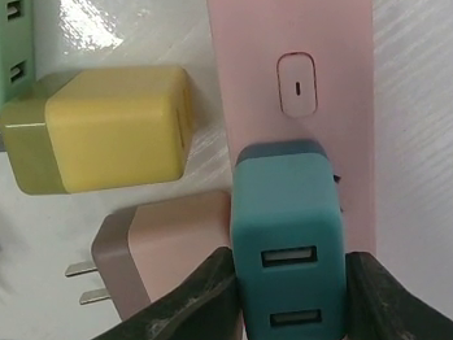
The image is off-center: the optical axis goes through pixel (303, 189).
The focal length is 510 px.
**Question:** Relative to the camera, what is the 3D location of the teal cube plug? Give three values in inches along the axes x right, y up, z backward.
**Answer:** [-0.1, -0.4, -4.4]

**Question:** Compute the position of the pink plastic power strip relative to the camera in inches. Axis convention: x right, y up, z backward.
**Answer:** [-0.1, 1.7, -5.2]

